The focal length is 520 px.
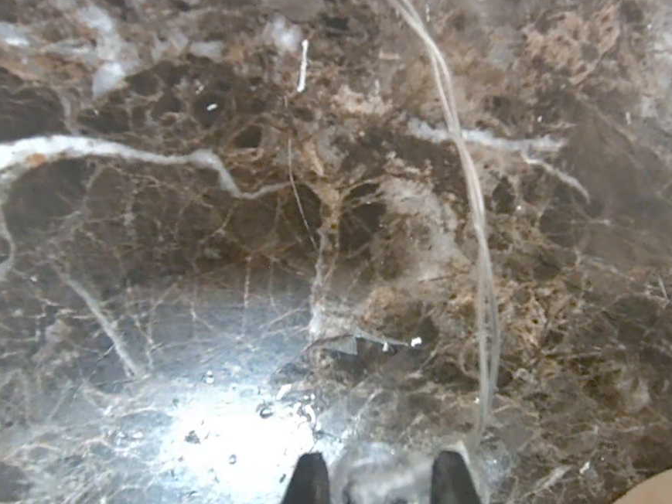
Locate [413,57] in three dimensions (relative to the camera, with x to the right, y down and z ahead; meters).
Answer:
(0.021, -0.050, 0.135)

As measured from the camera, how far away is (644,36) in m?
0.14

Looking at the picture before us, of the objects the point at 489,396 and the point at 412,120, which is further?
the point at 489,396

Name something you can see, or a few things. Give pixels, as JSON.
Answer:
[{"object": "clear bulb", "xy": [375, 503]}]

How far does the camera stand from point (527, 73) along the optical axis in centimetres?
14.0

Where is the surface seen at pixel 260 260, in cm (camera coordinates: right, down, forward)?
(-2.0, 0.1, 14.3)

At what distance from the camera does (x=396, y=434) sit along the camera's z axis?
0.527 feet

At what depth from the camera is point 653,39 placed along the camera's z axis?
14.3cm

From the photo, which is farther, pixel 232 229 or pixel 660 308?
pixel 660 308

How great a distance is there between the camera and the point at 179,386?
148 millimetres

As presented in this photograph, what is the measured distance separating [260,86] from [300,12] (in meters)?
0.02

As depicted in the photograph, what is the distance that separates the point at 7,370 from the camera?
0.14 m

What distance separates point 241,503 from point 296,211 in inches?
3.15

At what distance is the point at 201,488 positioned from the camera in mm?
156

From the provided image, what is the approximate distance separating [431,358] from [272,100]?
0.08 meters

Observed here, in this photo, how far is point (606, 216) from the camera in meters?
0.15

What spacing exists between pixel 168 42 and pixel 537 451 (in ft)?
0.51

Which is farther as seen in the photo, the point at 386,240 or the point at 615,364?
the point at 615,364
